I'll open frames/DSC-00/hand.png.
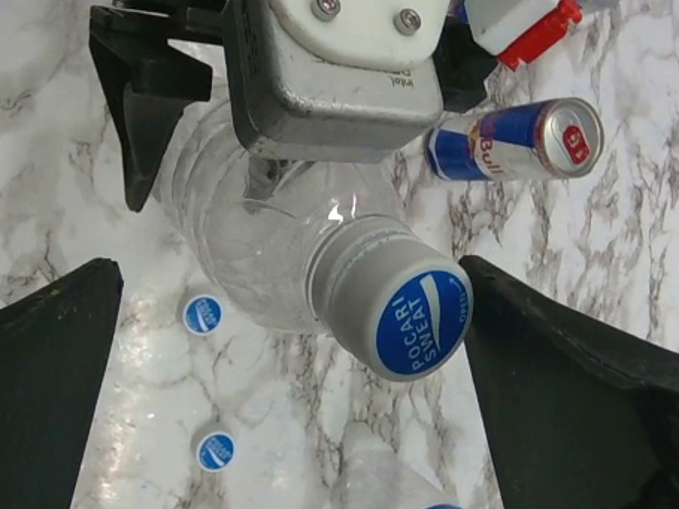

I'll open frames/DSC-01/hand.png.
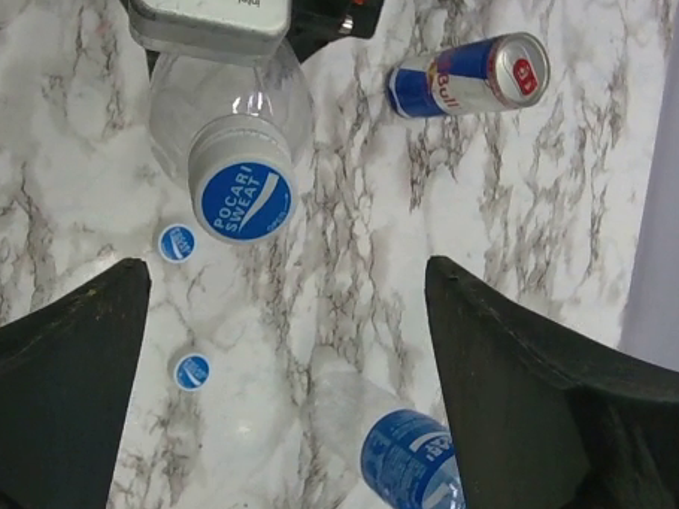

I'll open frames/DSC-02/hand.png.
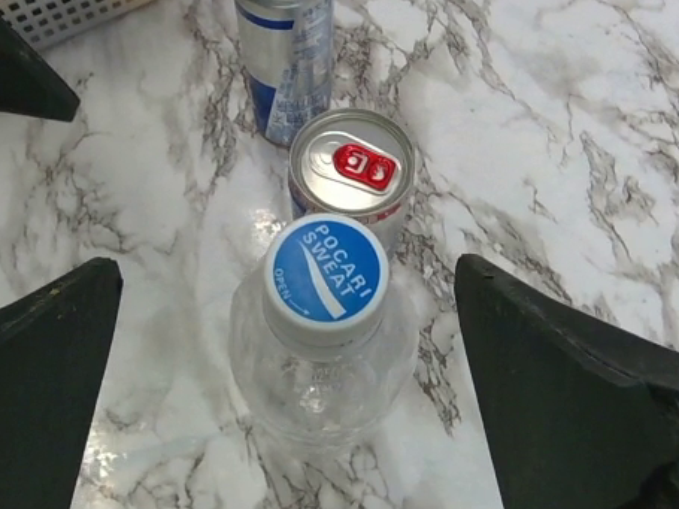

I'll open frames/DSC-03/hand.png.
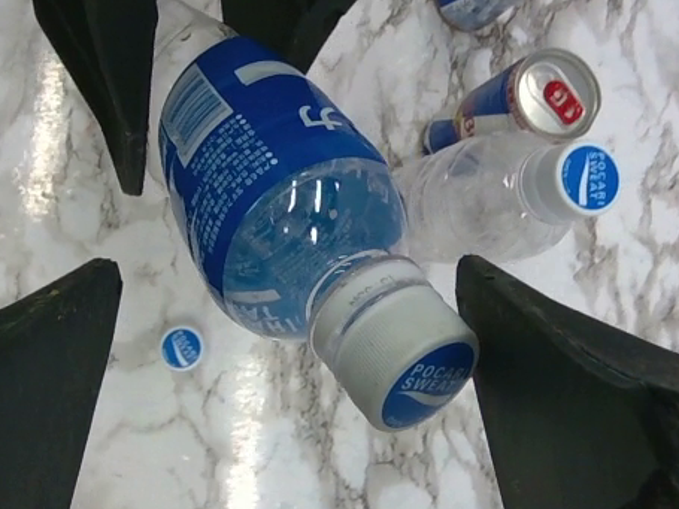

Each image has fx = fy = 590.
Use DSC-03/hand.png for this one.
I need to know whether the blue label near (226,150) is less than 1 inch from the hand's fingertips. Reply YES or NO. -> NO
